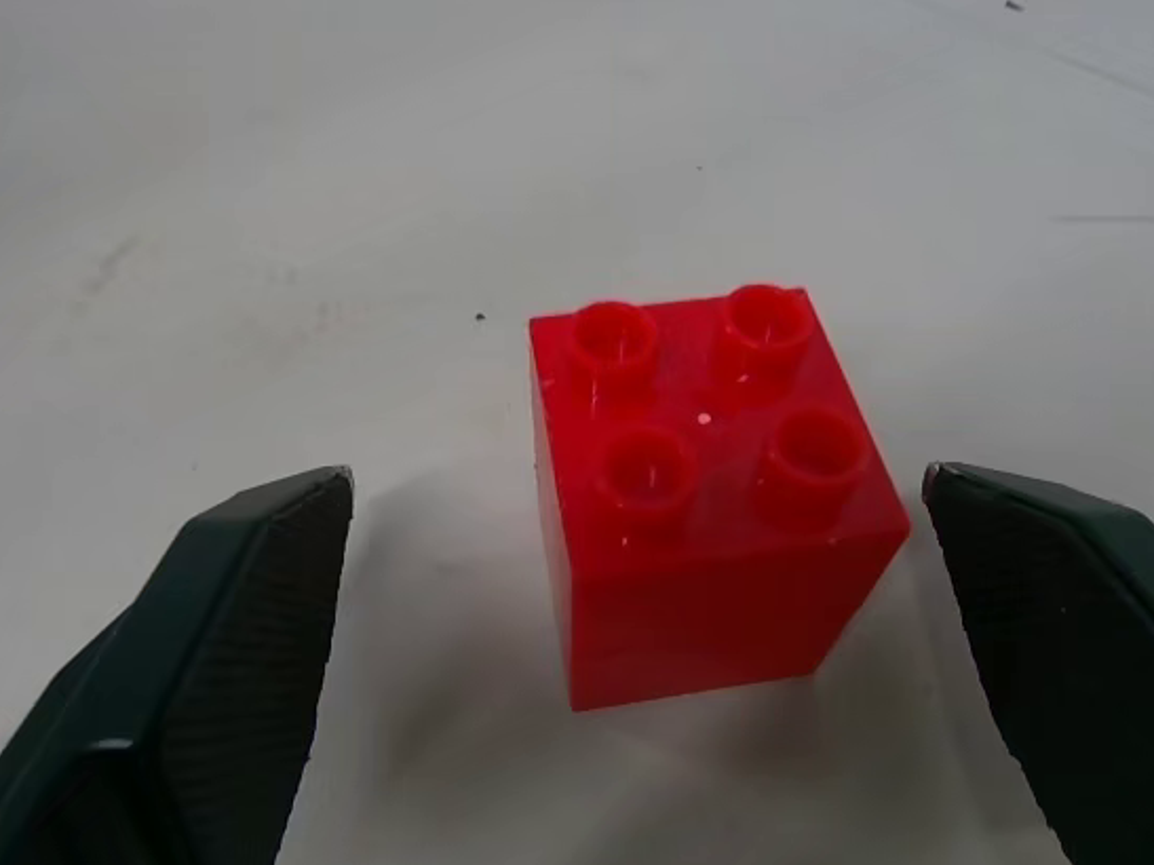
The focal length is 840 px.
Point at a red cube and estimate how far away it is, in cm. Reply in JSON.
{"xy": [724, 513], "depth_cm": 8.2}
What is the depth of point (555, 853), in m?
0.09
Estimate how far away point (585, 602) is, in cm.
8.2
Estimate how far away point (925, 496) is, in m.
0.10
